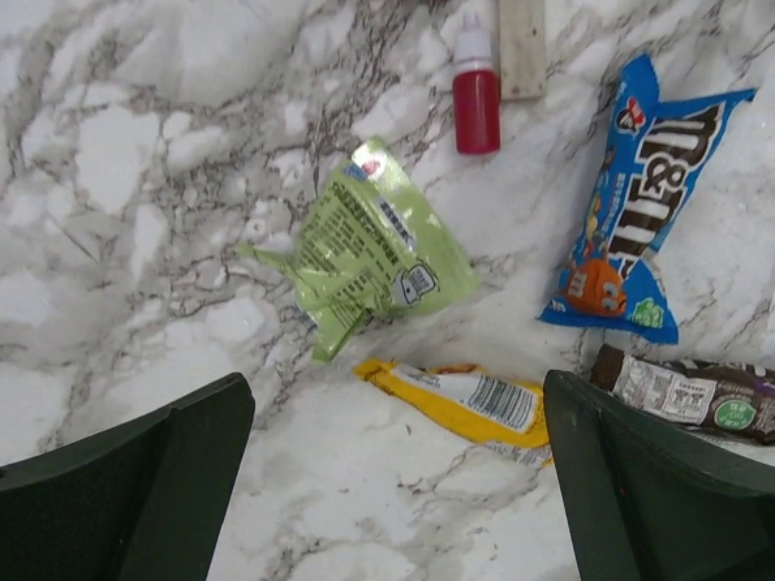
Q1. How deep is the blue-white snack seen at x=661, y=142 relative to the fingertips, in the gripper's pointing direction? (Unit: mm)
A1. 104

Q2. Estimate how much forward motion is left before the fingertips draw level with the small red cylinder. (Unit: mm)
A2. 137

Q3. Side offset from my fingertips to the small red cylinder? (Unit: mm) Count right as positive.
A3. 32

Q4. What lateral offset separates the blue-white snack from the gripper's fingertips? (Unit: mm) Use signs: + is right.
A4. 105

